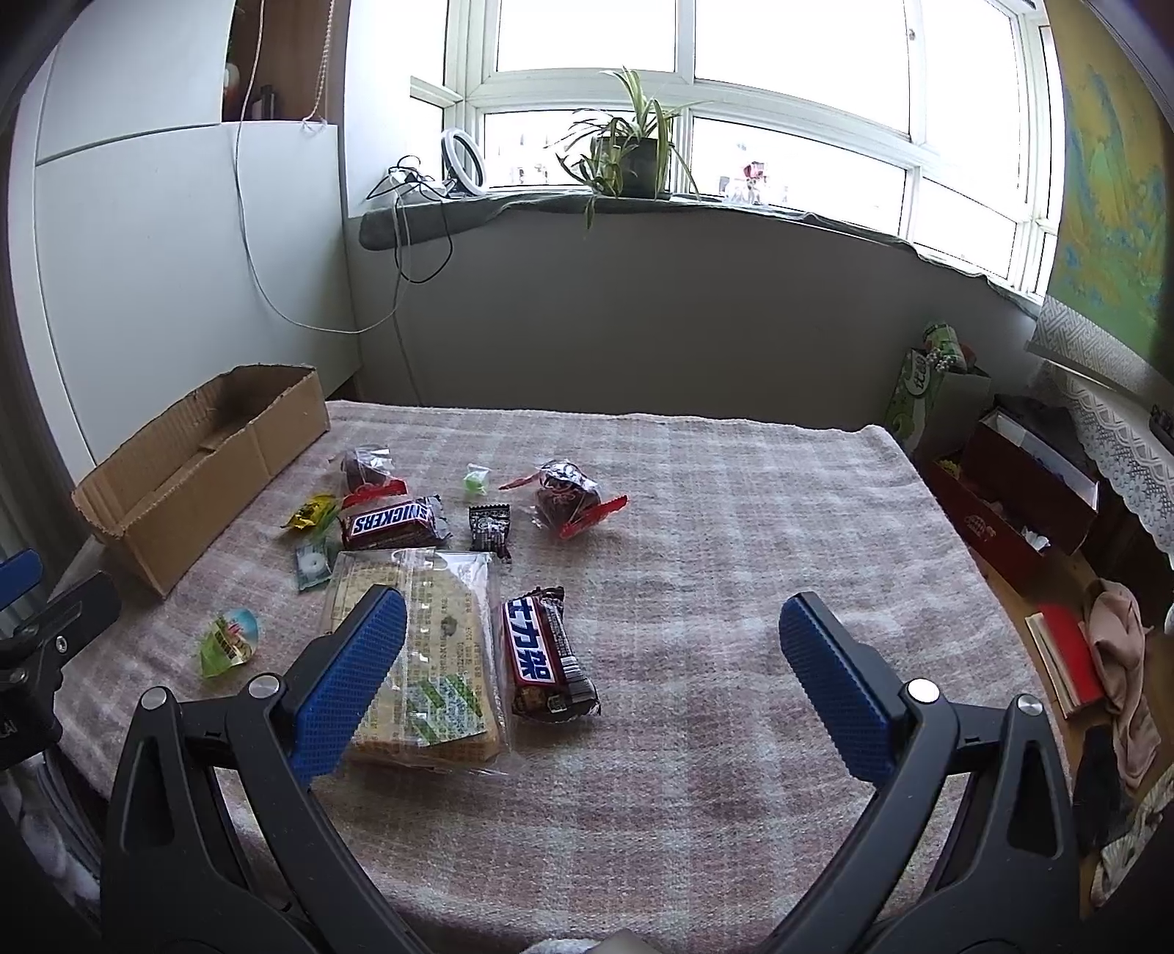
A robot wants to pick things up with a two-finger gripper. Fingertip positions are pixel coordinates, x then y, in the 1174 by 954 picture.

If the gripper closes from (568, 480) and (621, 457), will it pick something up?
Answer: No

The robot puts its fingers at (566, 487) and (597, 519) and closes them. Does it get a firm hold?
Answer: No

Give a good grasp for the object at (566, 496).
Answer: [[520, 505], [641, 504]]

